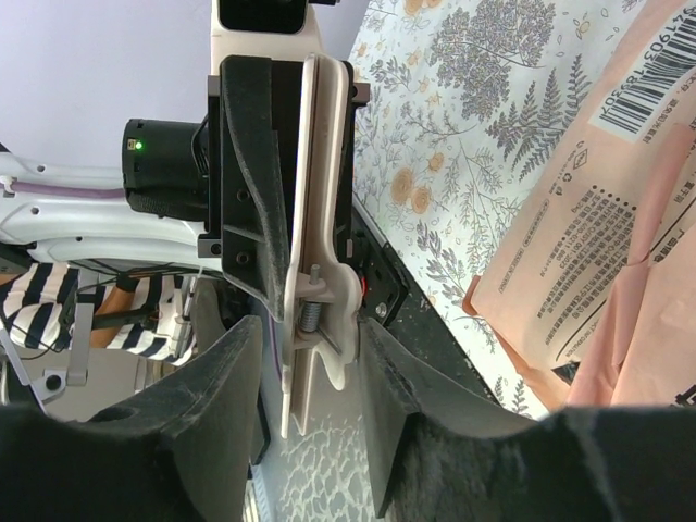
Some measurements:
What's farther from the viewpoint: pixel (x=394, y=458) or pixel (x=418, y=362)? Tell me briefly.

That would be pixel (x=418, y=362).

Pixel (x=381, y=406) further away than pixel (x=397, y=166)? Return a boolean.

false

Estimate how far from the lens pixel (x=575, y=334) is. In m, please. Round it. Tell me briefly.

It's roughly 0.25 metres from the lens.

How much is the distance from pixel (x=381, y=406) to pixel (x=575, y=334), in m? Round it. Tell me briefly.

I'd say 0.19 metres.

